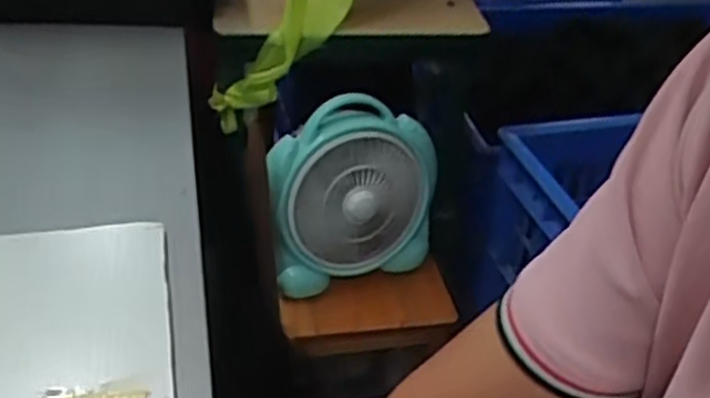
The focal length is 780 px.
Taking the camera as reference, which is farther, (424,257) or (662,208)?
(424,257)

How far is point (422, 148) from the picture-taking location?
3.200ft

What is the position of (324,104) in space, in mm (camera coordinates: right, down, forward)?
(-35, -110, 903)

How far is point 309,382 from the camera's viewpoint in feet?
3.452

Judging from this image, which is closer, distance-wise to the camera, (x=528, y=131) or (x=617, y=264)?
(x=617, y=264)

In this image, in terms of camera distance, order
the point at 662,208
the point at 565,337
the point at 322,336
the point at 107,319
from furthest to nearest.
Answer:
the point at 322,336 → the point at 107,319 → the point at 565,337 → the point at 662,208

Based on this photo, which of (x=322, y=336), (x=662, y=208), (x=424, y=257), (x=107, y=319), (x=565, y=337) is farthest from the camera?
(x=424, y=257)

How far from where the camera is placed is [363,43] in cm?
96.7

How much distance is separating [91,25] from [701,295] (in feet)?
2.425

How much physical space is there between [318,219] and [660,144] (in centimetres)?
71.8

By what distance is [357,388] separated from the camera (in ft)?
4.410

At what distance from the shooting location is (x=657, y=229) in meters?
0.296

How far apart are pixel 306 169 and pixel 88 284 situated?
36.1cm

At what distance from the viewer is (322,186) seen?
962 mm

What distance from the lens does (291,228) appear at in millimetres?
991

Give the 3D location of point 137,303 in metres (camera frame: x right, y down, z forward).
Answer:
(-0.186, 0.089, 0.667)

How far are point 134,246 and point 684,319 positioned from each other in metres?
0.435

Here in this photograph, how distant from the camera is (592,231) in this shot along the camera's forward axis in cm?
33.2

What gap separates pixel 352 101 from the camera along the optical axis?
927 millimetres

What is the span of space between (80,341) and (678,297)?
0.528 meters

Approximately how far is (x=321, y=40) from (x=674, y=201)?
703 mm

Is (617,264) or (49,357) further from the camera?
(49,357)

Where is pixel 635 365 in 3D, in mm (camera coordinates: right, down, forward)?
(115, 68, 321)
